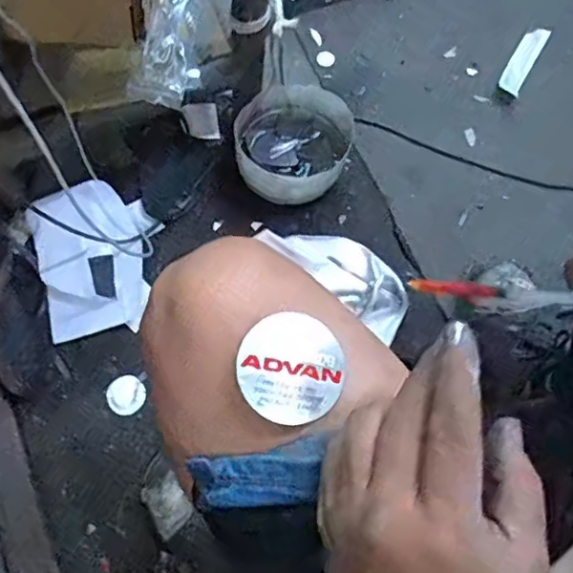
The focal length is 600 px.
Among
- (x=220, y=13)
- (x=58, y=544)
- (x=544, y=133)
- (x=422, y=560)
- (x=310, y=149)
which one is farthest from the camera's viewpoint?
(x=544, y=133)

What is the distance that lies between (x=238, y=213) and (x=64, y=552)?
0.474 m

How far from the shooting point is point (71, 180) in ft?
2.498

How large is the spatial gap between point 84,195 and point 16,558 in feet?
1.457

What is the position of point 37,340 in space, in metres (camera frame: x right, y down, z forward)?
(-0.323, 0.069, 0.756)

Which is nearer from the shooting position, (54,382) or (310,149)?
(54,382)

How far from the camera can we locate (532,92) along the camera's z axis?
1.091m

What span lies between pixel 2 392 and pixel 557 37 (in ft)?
3.408

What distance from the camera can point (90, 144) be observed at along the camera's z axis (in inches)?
29.89

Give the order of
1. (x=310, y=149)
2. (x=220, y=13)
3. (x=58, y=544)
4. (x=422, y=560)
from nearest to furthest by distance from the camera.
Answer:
(x=422, y=560), (x=58, y=544), (x=220, y=13), (x=310, y=149)

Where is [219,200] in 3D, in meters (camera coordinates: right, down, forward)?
(-0.097, -0.124, 0.838)

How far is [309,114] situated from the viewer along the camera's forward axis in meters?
0.844

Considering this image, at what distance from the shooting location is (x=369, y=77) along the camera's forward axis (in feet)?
3.044

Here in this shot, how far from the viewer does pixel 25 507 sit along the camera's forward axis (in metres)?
0.692

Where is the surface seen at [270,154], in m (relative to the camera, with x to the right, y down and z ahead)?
(-0.023, -0.186, 0.825)

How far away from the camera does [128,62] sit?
0.692 metres

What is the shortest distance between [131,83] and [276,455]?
1.763 ft

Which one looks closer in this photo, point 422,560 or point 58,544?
point 422,560

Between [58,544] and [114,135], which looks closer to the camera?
[58,544]

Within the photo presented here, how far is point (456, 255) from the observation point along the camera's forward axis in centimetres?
84.1

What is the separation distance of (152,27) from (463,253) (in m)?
0.515

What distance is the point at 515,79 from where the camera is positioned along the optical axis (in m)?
0.912

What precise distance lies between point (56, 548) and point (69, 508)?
43 mm
